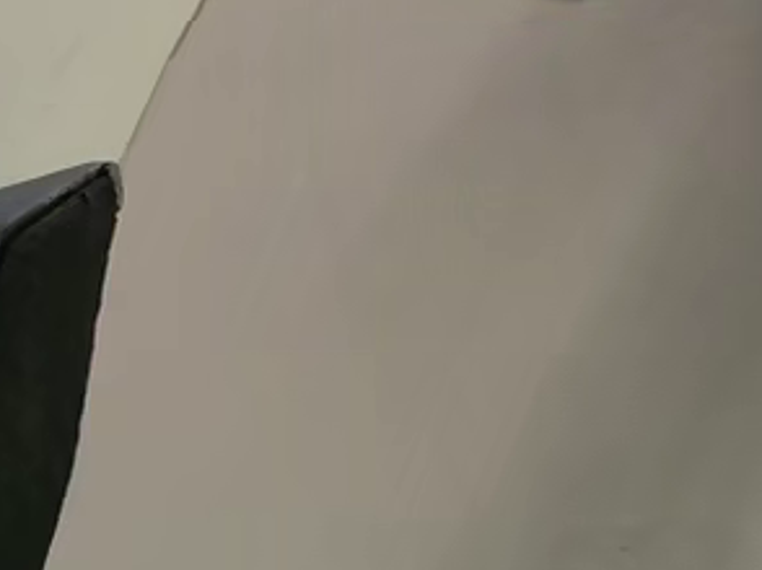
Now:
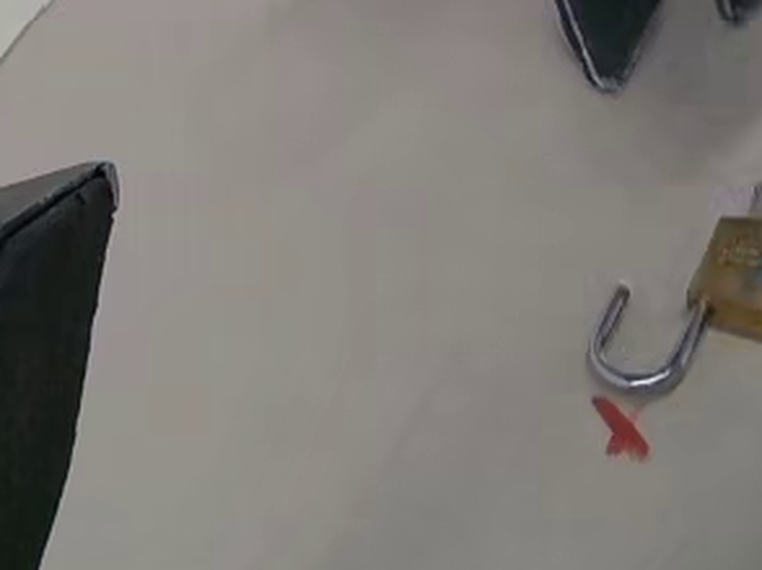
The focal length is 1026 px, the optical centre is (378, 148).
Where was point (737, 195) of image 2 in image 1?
out of view
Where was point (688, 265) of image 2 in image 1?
out of view
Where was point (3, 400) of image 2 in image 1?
on the gripper
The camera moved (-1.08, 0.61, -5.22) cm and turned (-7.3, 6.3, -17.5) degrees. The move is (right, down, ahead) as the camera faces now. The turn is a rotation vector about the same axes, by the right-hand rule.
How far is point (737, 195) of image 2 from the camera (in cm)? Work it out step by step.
Match in image 1: out of view, so can't triangulate
Estimated depth ≈ 23.0 cm
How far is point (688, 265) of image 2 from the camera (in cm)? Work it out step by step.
Match in image 1: out of view, so can't triangulate
Estimated depth ≈ 21.9 cm
